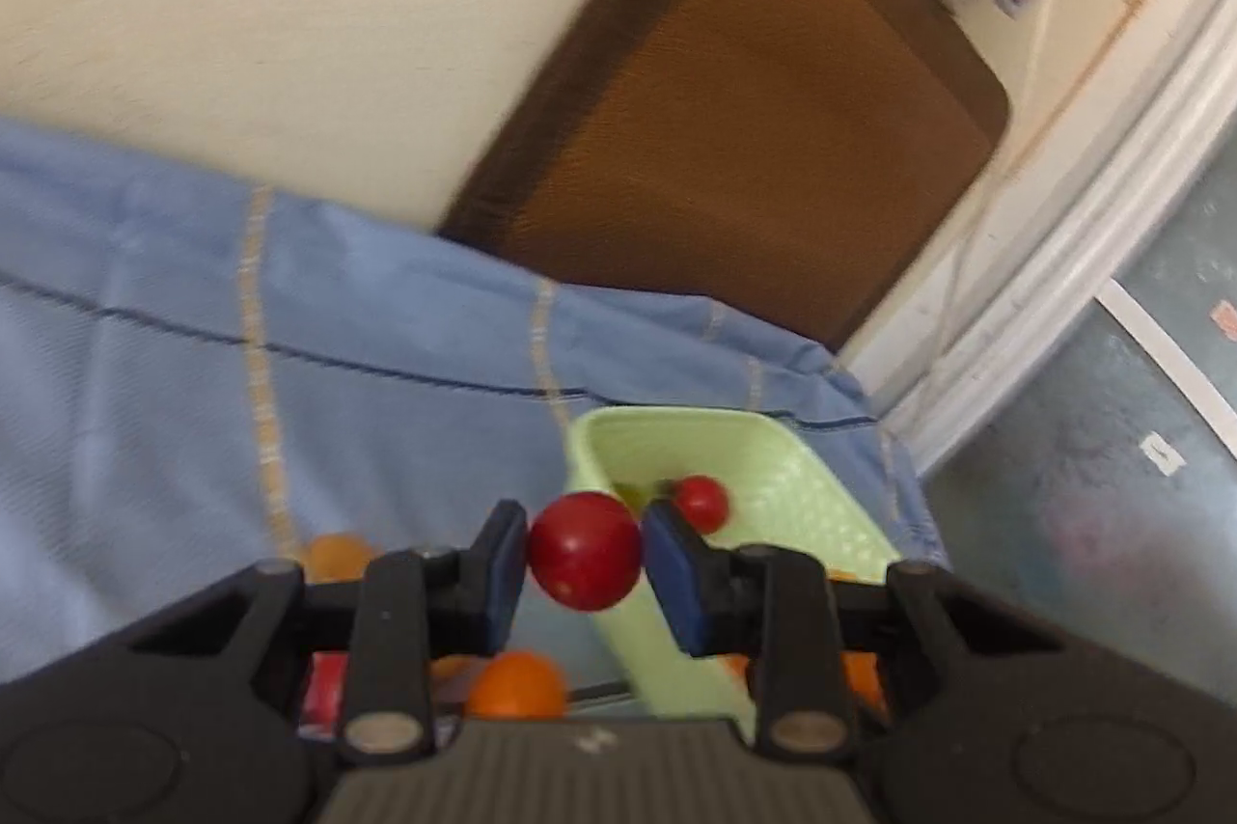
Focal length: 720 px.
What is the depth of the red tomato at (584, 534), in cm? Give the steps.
Physical size ≈ 2.6 cm
Opposite edges: (584, 492), (584, 611)
Size in pixels = 611 - 492 = 119 px
Depth = focal length · physical size / size in pixels = 720 · 2.6 / 119 = 15.7 cm
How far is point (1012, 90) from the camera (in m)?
0.488
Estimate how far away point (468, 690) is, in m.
0.205
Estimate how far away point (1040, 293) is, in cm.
53.1
